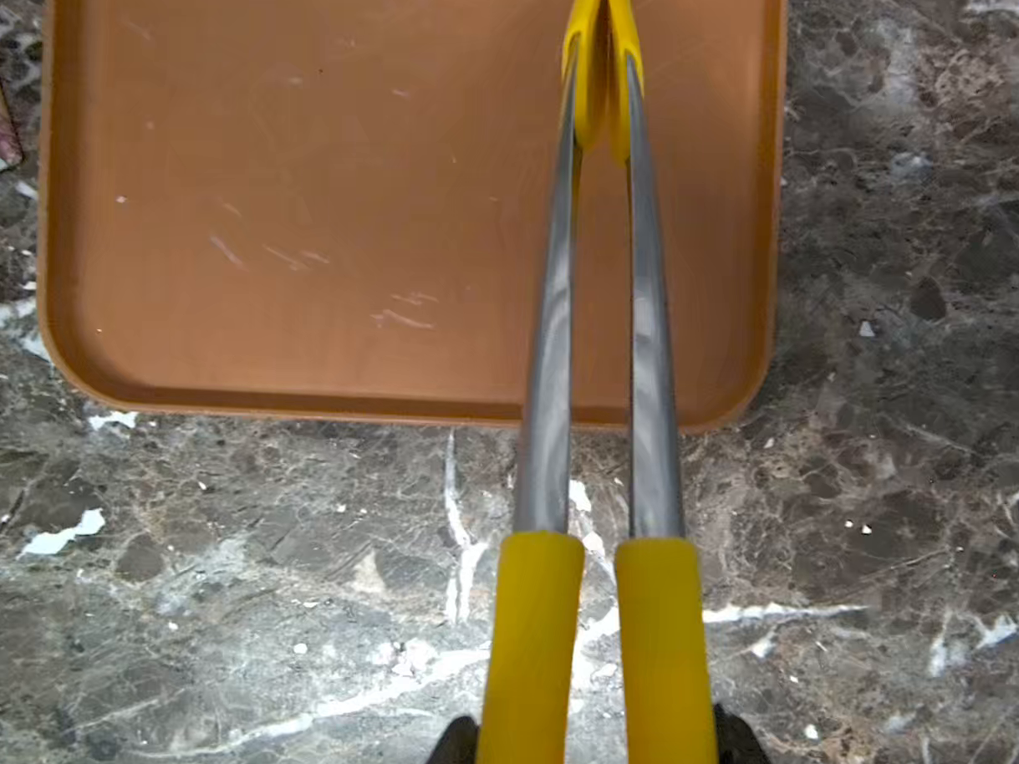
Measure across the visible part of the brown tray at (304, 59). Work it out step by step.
True size ≈ 27.7 cm
Opposite edges: (44, 150), (779, 165)
Size in the image = √((779 − 44)² + (165 − 150)²) = 735 px
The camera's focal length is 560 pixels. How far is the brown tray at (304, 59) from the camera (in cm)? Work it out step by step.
Distance = focal length × true size ÷ size in the image = 560 × 27.7 ÷ 735 = 21.1 cm
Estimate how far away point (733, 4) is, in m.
0.231
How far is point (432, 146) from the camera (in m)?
0.220
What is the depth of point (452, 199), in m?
0.221
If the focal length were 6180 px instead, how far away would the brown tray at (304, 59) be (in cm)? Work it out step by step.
Distance = focal length × true size ÷ size in the image = 6180 × 27.7 ÷ 735 = 232.9 cm
